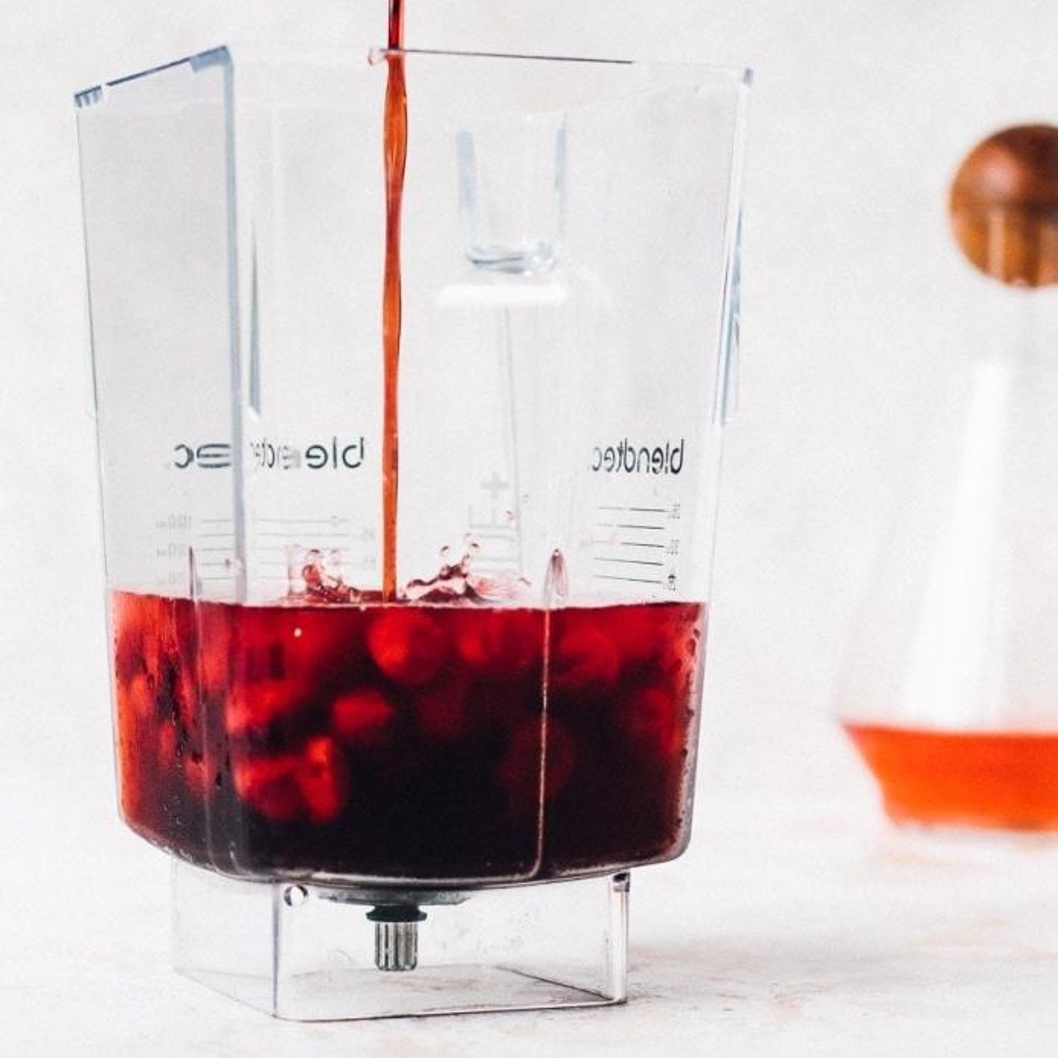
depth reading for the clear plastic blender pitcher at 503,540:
787 millimetres
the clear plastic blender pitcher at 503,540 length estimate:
234 millimetres
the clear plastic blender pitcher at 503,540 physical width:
148 millimetres
